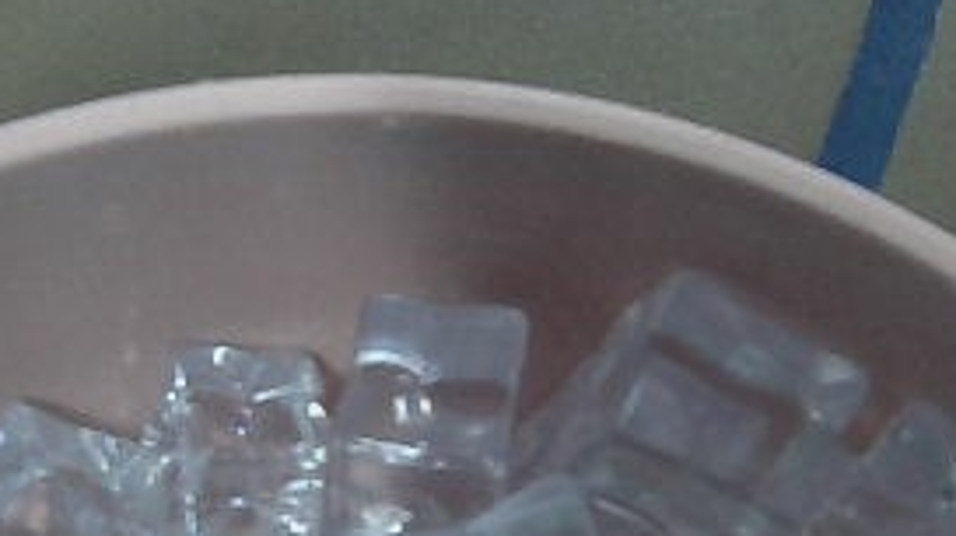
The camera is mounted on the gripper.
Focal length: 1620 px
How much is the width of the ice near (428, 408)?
2.0 cm.
